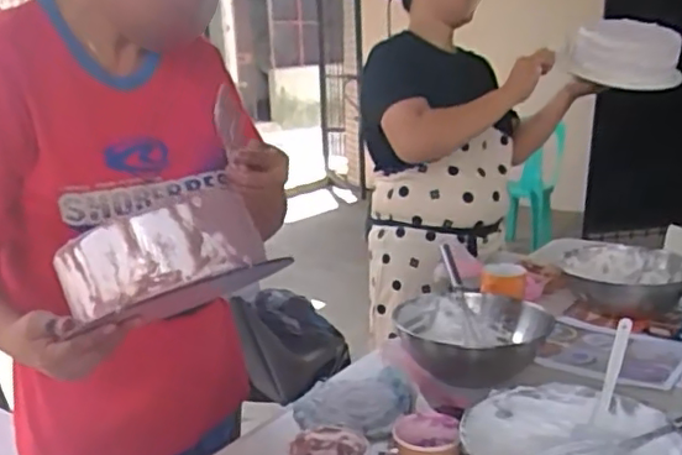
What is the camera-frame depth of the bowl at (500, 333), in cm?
110.4
